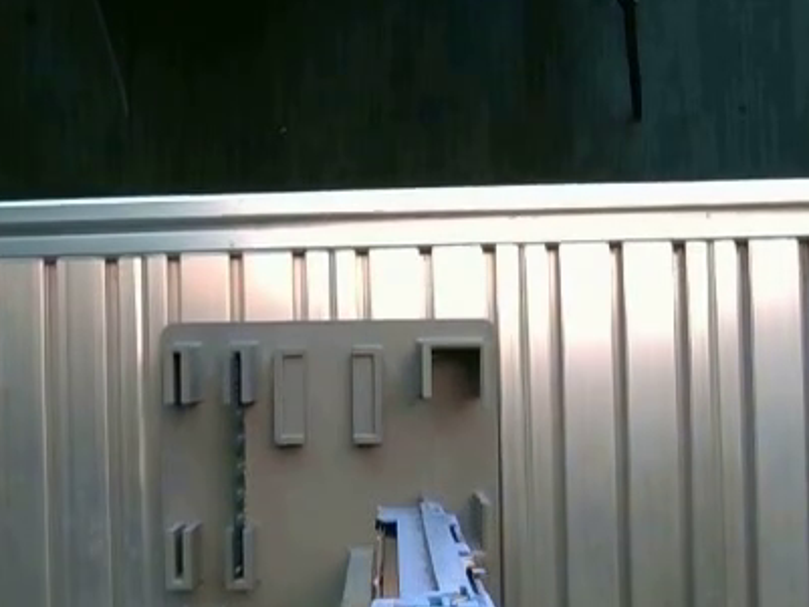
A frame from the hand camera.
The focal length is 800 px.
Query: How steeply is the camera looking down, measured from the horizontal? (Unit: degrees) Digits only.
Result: 85
